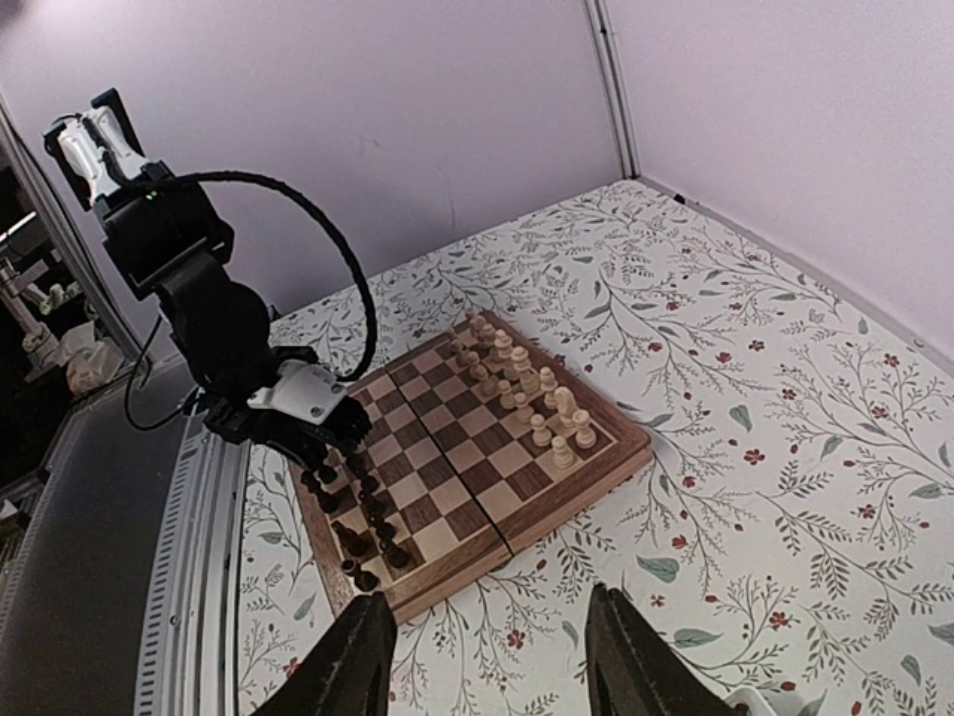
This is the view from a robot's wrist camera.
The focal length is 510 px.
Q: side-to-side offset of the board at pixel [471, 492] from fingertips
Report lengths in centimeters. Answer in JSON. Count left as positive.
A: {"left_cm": 0.6}
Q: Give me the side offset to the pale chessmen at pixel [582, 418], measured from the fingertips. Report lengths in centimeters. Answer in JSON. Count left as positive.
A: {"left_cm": -8.7}
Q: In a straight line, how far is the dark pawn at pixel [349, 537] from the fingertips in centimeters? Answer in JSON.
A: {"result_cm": 31.8}
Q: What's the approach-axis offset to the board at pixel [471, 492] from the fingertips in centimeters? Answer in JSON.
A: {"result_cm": 25.6}
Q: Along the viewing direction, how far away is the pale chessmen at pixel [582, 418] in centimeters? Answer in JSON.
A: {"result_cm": 42.3}
